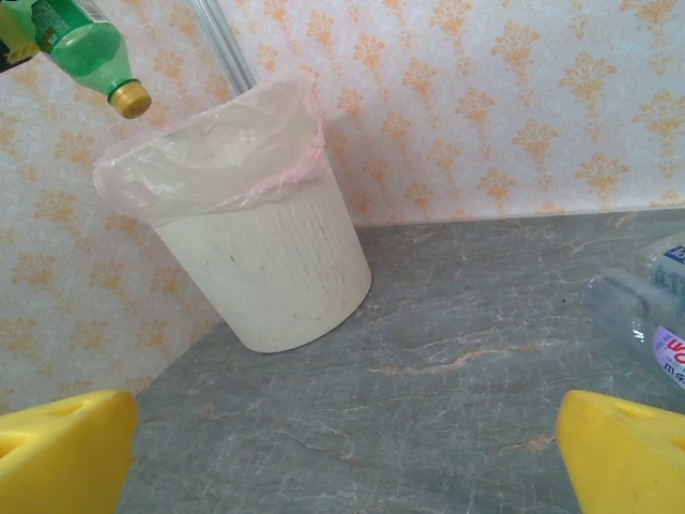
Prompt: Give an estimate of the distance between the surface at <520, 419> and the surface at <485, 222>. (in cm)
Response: about 35.5 cm

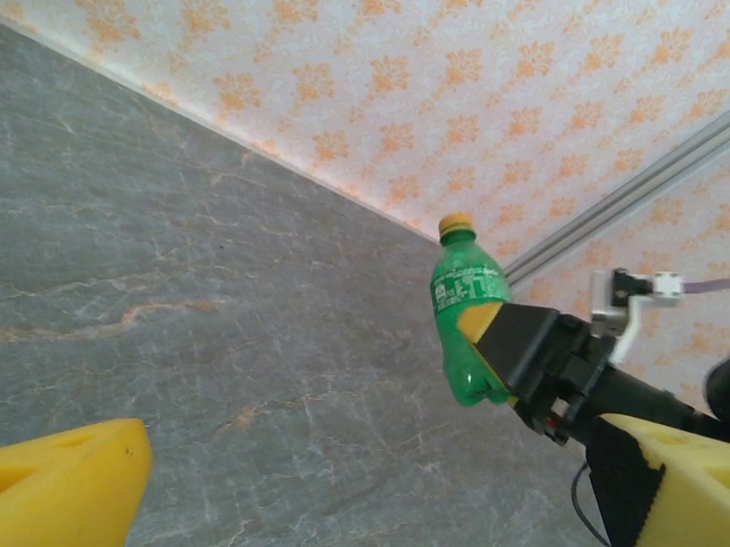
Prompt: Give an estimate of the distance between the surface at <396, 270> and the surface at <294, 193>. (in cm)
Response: about 17.1 cm

